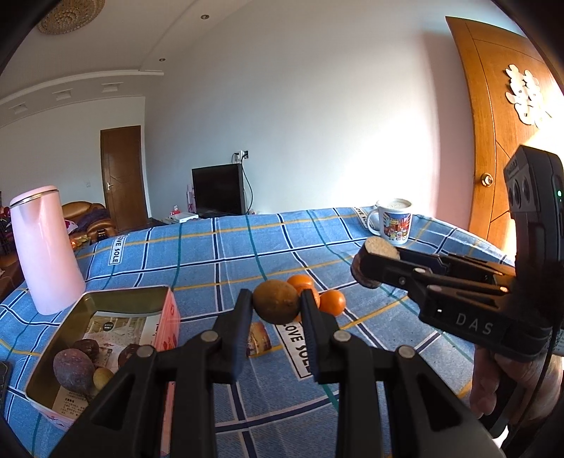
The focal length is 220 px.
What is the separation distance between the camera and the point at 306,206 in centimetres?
151.4

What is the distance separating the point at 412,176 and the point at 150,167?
4.119 metres

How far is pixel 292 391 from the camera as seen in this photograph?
15.5cm

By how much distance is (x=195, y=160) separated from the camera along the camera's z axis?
2.301m

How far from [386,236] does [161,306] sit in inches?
19.27

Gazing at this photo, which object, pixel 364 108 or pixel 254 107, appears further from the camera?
pixel 254 107

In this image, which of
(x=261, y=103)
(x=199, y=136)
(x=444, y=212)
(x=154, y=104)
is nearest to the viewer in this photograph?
(x=444, y=212)

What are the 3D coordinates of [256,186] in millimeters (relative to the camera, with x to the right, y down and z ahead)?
(-164, -455, 1770)

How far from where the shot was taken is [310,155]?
1.369m

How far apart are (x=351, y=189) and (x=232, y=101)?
137.2cm

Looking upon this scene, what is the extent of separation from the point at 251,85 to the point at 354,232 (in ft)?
5.480

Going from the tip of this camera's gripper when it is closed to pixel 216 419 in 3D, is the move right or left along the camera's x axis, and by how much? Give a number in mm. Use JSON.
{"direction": "left", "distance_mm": 47}

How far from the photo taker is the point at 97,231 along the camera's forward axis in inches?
90.45

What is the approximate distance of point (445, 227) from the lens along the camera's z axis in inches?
16.11

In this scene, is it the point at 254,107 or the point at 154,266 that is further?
the point at 254,107

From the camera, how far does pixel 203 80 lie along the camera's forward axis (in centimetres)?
183.1

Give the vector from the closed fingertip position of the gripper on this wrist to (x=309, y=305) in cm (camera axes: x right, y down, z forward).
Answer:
(1.7, -0.3, -2.8)

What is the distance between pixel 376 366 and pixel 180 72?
3424 millimetres

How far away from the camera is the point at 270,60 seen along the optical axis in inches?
50.10

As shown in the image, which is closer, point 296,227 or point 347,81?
point 296,227

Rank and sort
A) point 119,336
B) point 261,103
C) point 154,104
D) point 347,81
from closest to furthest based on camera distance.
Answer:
point 119,336 < point 347,81 < point 261,103 < point 154,104

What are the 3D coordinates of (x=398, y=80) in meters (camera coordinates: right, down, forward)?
(0.687, -0.902, 0.805)

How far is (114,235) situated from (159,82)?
2.663 metres

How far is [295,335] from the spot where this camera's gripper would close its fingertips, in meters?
0.121

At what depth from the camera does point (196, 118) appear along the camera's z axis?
6.841ft

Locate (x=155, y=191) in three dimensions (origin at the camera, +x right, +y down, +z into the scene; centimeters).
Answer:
(-221.9, -91.5, 346.7)

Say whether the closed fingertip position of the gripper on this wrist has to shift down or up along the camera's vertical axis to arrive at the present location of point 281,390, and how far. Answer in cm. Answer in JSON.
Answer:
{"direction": "down", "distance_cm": 9.7}
